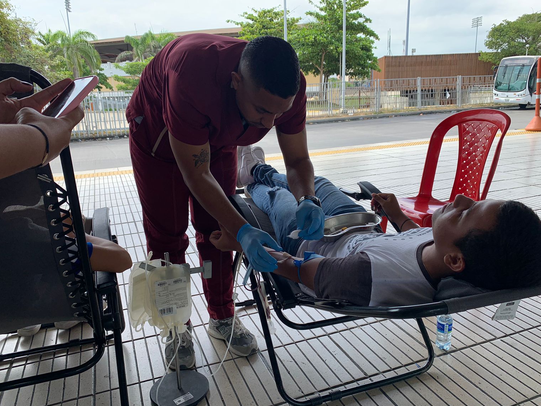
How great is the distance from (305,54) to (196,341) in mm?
18372

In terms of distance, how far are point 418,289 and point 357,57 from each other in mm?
18636

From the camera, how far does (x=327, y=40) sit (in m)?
17.8

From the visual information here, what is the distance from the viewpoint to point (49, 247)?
113cm

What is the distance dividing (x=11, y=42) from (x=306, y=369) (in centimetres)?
1108

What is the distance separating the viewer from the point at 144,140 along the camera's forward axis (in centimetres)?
172

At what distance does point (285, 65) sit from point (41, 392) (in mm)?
1562

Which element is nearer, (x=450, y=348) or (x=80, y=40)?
(x=450, y=348)

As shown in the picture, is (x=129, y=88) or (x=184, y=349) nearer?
(x=184, y=349)

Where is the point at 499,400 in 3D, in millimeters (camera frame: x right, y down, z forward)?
(848, 730, 1516)

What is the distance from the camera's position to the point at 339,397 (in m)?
1.51

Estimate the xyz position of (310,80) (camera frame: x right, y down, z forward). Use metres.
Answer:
(2.99, -9.24, 30.71)

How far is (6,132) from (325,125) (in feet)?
42.4

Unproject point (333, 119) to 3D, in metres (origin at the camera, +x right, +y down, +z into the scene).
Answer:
(2.27, -3.00, 14.68)

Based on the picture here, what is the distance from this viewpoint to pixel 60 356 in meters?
1.84

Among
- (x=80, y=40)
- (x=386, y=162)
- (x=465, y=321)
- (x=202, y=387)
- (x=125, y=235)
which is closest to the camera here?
(x=202, y=387)

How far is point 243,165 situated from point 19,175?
66.5 inches

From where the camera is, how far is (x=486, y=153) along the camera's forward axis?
239cm

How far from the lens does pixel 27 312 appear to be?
1.19 m

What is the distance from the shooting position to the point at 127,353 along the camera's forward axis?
1.86m

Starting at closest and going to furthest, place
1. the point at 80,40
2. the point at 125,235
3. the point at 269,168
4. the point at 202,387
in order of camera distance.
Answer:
the point at 202,387
the point at 269,168
the point at 125,235
the point at 80,40

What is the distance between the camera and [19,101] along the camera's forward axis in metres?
1.19

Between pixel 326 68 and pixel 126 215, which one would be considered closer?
pixel 126 215
